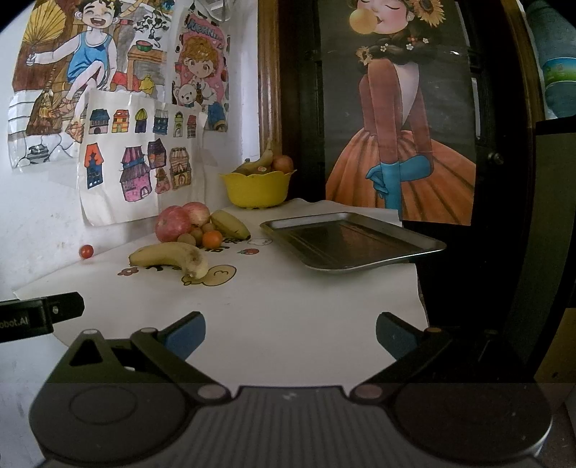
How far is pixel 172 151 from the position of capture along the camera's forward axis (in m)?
0.560

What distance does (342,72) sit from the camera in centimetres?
86.1

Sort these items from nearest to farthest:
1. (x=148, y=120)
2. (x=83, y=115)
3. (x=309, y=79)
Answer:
(x=83, y=115)
(x=148, y=120)
(x=309, y=79)

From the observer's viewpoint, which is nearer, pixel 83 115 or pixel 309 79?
pixel 83 115

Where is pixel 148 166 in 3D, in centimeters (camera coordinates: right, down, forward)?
(-30.5, -17.8, 49.2)

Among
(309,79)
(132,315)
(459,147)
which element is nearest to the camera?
(132,315)

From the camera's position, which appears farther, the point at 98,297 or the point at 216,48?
the point at 216,48

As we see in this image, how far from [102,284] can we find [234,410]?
333 mm

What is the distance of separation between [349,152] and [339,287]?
81.8cm

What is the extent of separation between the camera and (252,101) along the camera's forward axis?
2.634 feet

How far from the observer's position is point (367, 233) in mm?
456

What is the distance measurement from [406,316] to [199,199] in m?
0.607

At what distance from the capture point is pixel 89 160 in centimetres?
35.5

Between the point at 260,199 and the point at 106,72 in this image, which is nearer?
the point at 106,72

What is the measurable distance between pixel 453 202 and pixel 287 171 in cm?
66.0

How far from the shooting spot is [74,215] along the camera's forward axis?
34.5 cm

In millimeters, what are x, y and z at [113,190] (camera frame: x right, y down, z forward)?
(-340, -114, 421)

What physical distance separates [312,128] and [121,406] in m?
1.078

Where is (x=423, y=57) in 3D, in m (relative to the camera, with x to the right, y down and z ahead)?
(0.513, -0.747, 0.732)

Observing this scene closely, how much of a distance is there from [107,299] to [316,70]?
3.461 ft

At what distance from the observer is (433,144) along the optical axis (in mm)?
842

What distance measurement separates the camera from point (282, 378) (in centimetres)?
15.9

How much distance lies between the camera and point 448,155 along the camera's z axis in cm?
83.4
